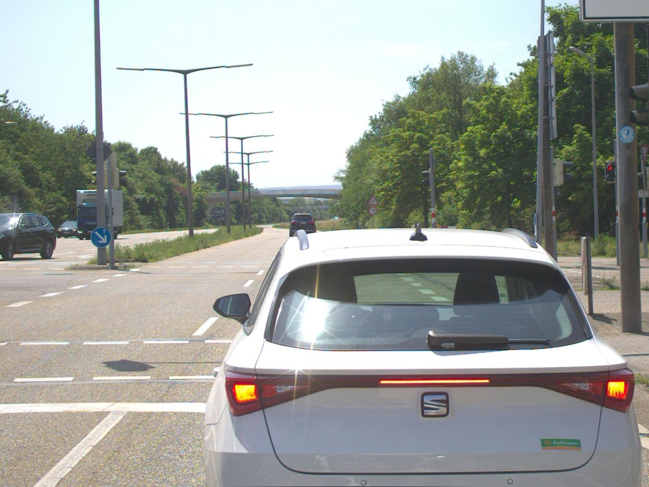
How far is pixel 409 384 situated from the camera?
475 cm

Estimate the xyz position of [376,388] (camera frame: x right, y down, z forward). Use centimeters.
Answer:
(18, 50, 478)

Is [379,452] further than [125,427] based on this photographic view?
No

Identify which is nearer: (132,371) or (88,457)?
(88,457)

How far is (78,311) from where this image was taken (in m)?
22.0

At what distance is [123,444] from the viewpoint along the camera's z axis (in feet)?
30.6

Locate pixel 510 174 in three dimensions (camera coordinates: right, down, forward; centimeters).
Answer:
(849, -314, 6326)

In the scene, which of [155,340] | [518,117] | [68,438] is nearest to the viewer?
[68,438]

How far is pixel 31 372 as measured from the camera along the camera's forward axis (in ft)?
44.2

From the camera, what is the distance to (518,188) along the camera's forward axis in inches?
2532

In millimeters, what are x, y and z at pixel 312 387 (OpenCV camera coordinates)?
(-40, 491, 4770)

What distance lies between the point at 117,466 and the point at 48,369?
17.7 feet

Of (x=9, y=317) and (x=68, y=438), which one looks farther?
(x=9, y=317)

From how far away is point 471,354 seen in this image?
4.85m

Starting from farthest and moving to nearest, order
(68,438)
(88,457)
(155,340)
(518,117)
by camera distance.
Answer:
(518,117) → (155,340) → (68,438) → (88,457)

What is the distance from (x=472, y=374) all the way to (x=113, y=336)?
13.0 m

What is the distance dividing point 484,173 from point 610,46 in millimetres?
8115

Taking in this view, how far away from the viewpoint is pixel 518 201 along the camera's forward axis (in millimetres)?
64157

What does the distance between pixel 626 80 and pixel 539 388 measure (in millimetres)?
56865

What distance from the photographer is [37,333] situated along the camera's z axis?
17739 millimetres

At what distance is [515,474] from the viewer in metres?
4.71

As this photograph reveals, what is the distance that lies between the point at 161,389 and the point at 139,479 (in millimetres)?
4141

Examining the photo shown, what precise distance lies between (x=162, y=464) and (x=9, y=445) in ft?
4.20
